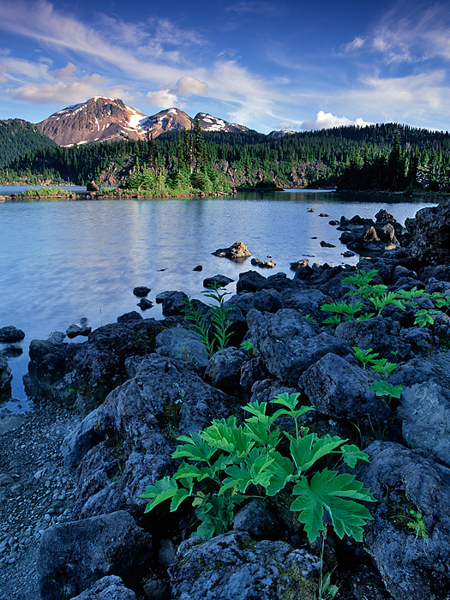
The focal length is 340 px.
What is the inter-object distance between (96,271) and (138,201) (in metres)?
62.7

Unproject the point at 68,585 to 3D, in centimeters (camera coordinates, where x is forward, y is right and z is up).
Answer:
(268, -125, -228)

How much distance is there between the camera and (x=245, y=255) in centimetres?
2433

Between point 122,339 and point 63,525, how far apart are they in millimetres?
4555

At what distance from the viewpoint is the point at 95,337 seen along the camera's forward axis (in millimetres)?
7434

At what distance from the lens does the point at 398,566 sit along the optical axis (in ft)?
7.32

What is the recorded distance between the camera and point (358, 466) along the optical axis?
297cm

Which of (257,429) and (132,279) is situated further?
(132,279)

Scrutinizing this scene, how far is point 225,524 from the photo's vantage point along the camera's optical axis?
2.75m

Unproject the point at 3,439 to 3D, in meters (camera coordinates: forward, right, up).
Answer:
(5.74, -3.80, -2.38)

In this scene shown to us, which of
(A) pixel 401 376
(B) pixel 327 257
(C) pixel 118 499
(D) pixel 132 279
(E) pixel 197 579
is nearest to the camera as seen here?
(E) pixel 197 579

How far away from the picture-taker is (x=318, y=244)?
2962cm

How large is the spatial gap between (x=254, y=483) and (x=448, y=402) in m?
2.18

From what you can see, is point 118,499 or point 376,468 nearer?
point 376,468

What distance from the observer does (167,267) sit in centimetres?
2112

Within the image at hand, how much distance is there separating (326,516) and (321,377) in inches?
53.6

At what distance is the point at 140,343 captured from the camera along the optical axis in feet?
24.0

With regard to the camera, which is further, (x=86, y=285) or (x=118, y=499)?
(x=86, y=285)

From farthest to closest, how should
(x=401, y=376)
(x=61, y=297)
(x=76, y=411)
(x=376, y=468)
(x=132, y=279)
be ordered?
(x=132, y=279), (x=61, y=297), (x=76, y=411), (x=401, y=376), (x=376, y=468)

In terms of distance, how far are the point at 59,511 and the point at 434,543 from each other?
4.13 meters

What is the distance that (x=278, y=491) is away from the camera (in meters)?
2.60

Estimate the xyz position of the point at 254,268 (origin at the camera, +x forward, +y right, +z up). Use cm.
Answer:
(2131, 185, 199)

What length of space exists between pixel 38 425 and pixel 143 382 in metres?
3.19
